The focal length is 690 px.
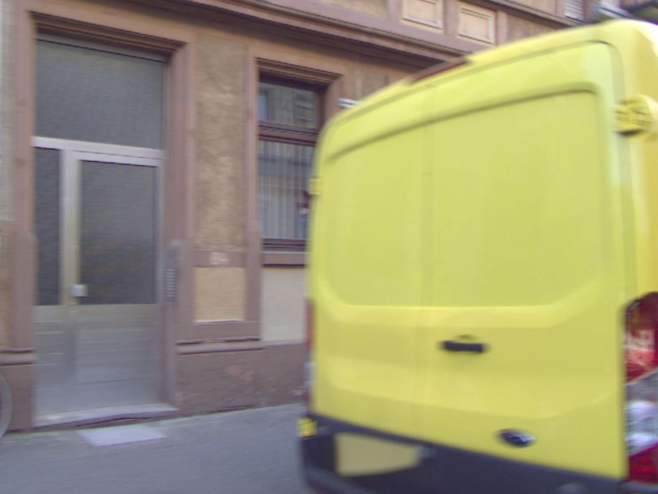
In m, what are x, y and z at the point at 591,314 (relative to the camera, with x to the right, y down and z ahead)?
(0.92, 0.24, 2.68)

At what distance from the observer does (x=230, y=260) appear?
6.92m

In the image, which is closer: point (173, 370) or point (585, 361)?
point (585, 361)

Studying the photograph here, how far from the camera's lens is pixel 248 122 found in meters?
7.16

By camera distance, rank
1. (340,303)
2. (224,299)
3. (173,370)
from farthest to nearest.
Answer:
(224,299) → (173,370) → (340,303)

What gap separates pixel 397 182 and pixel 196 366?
3863 mm

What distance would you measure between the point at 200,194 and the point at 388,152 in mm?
3619

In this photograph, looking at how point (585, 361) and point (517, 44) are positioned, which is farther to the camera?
point (517, 44)

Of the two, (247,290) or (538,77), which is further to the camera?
(247,290)

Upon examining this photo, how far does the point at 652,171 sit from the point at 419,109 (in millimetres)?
1029

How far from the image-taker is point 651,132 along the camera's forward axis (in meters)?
2.71

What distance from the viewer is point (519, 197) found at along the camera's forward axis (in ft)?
9.58

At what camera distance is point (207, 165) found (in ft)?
22.1

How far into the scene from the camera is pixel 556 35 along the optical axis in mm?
2905

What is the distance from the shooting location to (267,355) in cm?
711

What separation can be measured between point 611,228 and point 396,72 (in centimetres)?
128

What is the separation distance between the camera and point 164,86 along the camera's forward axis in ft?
21.6

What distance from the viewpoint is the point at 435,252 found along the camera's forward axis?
3.19 meters

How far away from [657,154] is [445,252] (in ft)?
2.81

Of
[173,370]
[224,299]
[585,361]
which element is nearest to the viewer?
[585,361]

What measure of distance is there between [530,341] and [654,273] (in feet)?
1.55

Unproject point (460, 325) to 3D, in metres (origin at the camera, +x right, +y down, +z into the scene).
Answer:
(0.53, 0.31, 3.01)

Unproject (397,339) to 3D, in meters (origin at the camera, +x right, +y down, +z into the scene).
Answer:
(0.30, 0.42, 3.29)
